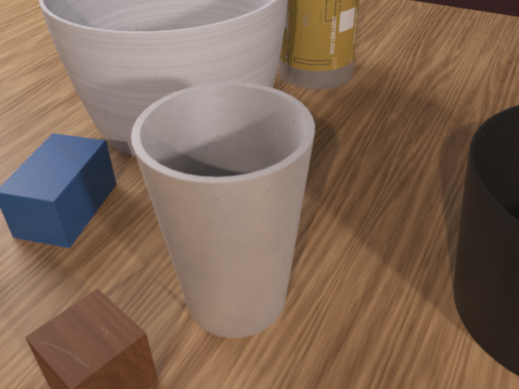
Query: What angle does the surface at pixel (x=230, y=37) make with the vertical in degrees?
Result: 3
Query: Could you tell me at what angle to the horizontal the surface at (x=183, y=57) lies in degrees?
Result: 85
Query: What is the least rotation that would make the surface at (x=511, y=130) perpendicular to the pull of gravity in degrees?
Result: 84
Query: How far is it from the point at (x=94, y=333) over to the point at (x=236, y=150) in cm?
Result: 9.3
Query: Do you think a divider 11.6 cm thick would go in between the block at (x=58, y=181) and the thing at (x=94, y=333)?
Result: No.
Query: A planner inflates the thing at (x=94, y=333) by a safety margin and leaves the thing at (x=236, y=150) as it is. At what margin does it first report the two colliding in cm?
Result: 2.6
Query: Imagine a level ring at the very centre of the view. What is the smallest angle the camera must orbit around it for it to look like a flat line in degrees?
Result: 40
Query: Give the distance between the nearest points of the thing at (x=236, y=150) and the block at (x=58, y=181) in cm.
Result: 6.7
